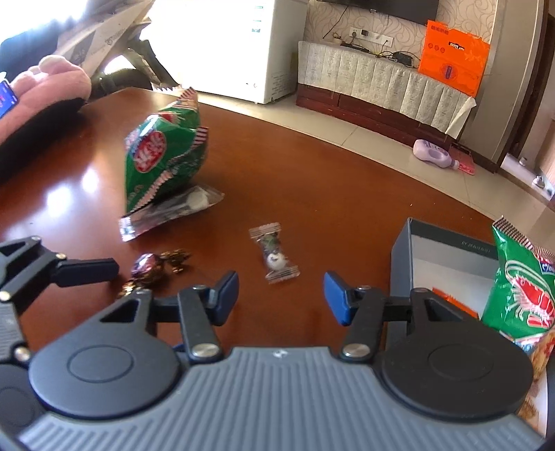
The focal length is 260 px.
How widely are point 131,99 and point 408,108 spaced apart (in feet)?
5.091

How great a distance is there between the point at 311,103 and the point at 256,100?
405 mm

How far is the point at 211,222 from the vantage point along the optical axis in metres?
0.232

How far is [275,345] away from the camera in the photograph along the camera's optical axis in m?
0.154

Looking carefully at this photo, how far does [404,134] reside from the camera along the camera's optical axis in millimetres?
1548

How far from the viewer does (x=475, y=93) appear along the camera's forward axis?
3.632ft

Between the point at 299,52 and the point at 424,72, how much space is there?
864mm

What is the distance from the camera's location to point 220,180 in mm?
281

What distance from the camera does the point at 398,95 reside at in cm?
140.5

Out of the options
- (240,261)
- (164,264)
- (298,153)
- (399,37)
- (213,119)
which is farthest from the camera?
(399,37)

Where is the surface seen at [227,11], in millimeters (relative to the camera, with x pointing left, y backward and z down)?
(384, -1359, -1399)

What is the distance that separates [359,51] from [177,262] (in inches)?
74.03

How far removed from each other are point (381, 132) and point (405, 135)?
0.565 feet

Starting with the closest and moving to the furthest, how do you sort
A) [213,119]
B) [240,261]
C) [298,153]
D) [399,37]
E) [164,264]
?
[164,264]
[240,261]
[298,153]
[213,119]
[399,37]

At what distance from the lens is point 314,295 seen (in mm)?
187

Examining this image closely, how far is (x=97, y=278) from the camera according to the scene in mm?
152

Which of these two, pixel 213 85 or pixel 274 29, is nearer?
pixel 274 29

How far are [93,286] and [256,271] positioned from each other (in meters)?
0.139

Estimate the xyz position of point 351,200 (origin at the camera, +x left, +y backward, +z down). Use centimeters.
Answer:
(-7.7, -28.0, -1.3)

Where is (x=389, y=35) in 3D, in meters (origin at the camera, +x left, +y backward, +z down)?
(-0.817, -1.506, -1.362)

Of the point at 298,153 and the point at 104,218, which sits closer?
the point at 104,218

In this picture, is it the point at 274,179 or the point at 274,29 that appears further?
the point at 274,29

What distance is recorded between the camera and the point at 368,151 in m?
1.405
